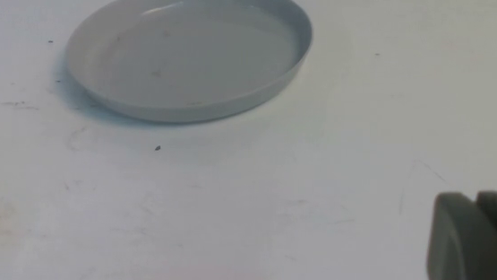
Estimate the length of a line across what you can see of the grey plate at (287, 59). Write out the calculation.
Actual span ≈ 18.2 cm
Edge pixels: (64, 59), (310, 45)
Apparent span = √((310 − 64)² + (59 − 45)²) = 246 px
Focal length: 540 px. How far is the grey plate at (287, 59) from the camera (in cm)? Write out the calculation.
Distance from the camera = focal length × actual span / apparent span = 540 × 18.2 / 246 = 40.0 cm
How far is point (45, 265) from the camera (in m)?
0.28
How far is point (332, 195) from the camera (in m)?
0.31
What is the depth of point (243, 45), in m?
0.43
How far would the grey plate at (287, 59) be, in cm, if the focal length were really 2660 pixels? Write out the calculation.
Distance from the camera = focal length × actual span / apparent span = 2660 × 18.2 / 246 = 196.8 cm
